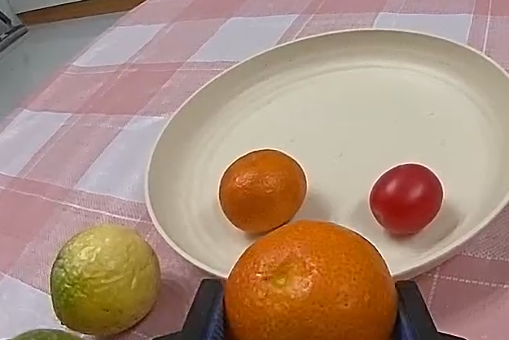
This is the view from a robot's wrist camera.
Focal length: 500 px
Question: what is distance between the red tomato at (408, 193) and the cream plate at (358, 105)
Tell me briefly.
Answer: They're about 3.9 in apart.

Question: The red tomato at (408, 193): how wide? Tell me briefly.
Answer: I'd put it at 1.2 in.

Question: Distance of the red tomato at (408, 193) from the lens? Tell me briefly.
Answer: The red tomato at (408, 193) sits about 8.0 in away.

